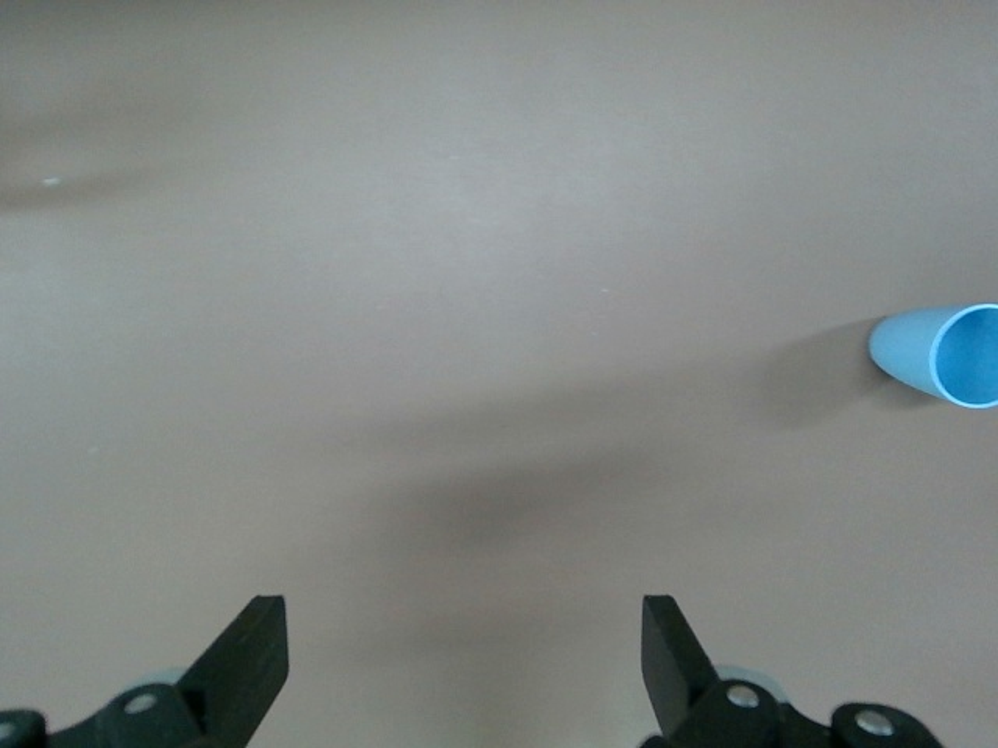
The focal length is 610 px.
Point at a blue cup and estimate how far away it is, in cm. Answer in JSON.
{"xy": [955, 370], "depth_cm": 51.1}
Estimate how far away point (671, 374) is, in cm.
55.4
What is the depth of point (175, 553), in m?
0.589
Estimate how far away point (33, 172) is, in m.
0.532
